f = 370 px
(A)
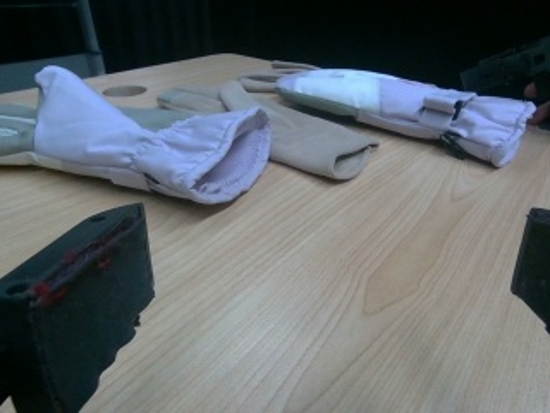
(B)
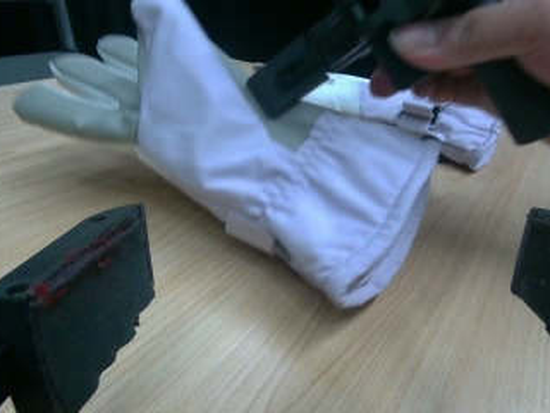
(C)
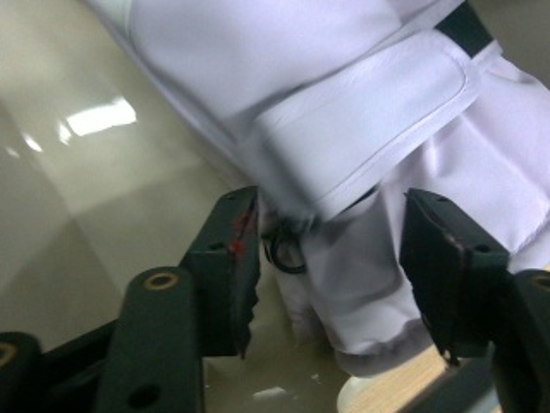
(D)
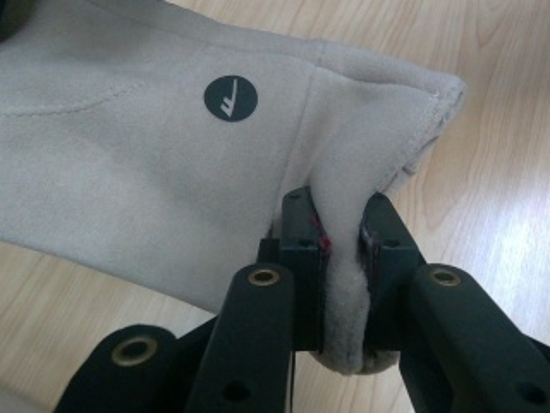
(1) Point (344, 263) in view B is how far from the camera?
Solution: About 16.1 cm
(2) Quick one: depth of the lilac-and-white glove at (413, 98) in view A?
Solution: About 32.6 cm
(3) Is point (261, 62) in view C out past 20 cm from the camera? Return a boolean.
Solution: False
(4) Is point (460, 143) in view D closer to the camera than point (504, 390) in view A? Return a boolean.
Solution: False
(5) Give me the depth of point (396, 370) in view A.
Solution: About 14.3 cm
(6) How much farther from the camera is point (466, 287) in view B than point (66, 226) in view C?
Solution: 4.2 cm
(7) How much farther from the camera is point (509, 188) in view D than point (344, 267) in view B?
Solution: 3.5 cm
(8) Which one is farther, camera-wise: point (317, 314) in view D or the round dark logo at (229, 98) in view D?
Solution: The round dark logo at (229, 98) in view D
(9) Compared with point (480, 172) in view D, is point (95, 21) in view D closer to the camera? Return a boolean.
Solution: True
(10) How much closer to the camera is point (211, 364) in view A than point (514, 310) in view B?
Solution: 2.6 cm
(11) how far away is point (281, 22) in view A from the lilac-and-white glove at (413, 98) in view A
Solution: About 47.3 cm
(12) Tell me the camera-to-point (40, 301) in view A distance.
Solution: About 5.7 cm
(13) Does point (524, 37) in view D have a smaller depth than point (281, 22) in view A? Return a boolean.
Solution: True
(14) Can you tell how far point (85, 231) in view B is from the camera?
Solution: About 7.7 cm
